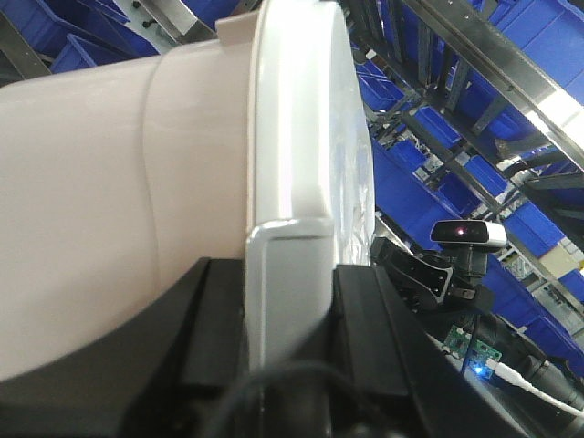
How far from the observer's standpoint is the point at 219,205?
0.389 ft

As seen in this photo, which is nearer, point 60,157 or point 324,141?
point 324,141

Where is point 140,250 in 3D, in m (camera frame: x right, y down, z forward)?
(-0.040, 0.015, 0.127)

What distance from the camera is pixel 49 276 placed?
135 millimetres

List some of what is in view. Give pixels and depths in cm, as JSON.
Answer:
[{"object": "white bin", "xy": [109, 182], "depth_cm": 13.2}]

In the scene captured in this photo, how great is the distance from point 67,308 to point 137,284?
2.5 centimetres

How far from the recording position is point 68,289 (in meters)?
0.13

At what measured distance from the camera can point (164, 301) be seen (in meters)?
0.09

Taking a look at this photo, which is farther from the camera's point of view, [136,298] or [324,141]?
[136,298]

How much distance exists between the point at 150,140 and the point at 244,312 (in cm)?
6.6

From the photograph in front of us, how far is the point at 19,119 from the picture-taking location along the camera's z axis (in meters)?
0.14

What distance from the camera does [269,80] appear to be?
0.336 feet

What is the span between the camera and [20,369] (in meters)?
0.14

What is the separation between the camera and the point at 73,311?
0.13 metres

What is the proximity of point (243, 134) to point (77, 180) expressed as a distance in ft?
0.18

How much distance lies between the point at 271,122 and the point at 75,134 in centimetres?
7.1

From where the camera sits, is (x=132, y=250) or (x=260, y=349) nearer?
(x=260, y=349)

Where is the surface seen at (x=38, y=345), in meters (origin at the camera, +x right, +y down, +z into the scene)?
(-0.072, 0.044, 0.135)
